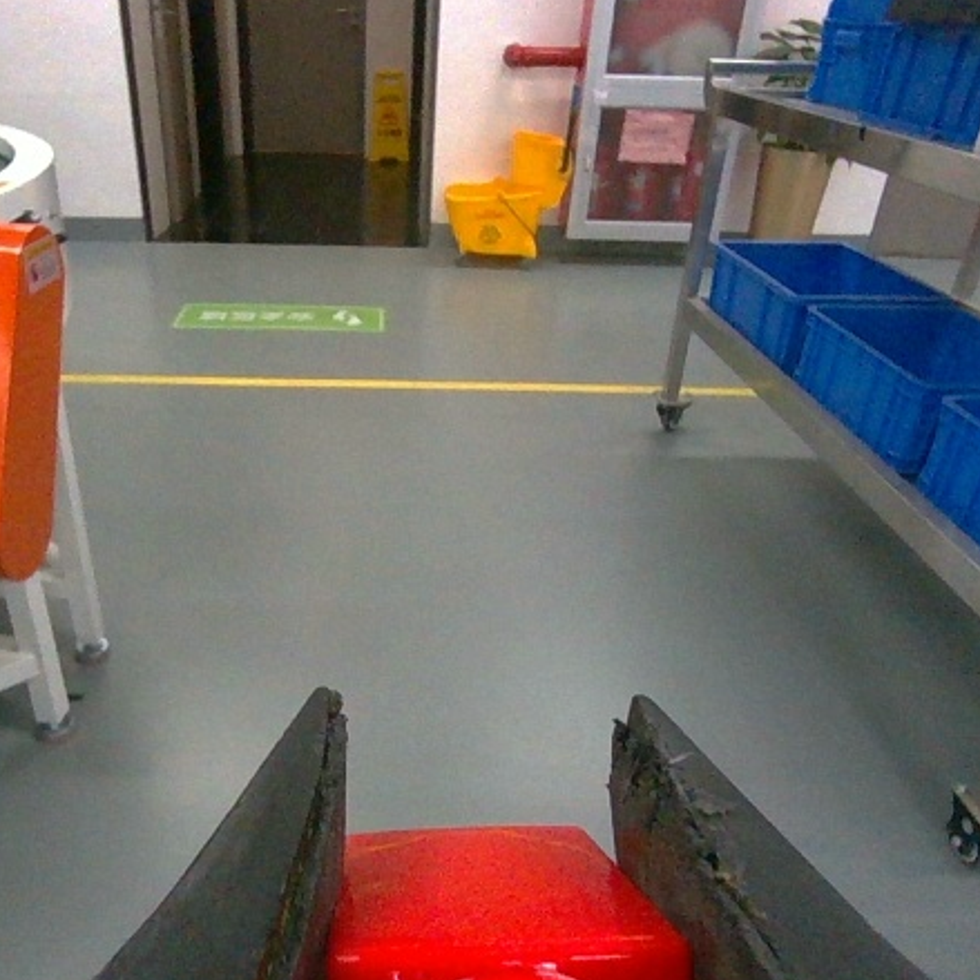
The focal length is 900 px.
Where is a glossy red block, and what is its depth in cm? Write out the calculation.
Position in the image: (507, 934)
Edge pixels: (333, 935), (679, 935)
Apparent size = 679 − 333 = 346 px
True size ≈ 3.1 cm
Depth = focal length × true size ÷ apparent size = 900 × 3.1 ÷ 346 = 8.1 cm
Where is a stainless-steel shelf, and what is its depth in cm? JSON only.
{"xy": [911, 168], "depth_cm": 144.6}
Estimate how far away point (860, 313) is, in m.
1.867
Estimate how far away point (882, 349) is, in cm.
190.0
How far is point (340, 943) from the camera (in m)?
0.079
